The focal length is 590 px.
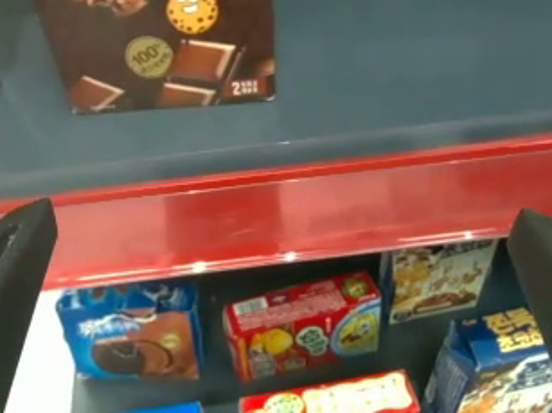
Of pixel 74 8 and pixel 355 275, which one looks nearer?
pixel 74 8

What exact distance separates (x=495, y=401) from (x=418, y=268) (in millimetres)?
153

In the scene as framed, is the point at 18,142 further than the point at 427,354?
No

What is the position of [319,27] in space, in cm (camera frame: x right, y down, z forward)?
(2.1, -8.8, 30.1)

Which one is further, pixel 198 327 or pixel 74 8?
pixel 198 327

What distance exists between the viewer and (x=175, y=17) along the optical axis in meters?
0.224

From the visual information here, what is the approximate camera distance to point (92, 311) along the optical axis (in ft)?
1.691

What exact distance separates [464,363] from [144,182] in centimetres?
31.6

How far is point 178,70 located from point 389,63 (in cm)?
9.9

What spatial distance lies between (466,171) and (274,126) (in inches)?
3.14

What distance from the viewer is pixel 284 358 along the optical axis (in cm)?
57.6

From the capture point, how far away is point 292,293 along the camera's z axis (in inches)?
22.34

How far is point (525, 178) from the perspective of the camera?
0.817ft

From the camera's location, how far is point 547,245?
11.3 centimetres

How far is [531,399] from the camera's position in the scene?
0.511m

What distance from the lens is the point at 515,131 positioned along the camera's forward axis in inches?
9.97

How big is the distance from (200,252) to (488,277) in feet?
1.697

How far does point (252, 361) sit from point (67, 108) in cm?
37.5

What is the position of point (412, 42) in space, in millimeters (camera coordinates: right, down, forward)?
(64, -78, 292)

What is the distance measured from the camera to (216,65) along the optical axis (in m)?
0.241

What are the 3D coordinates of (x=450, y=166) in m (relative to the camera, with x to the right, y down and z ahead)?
(0.069, -0.016, 0.242)
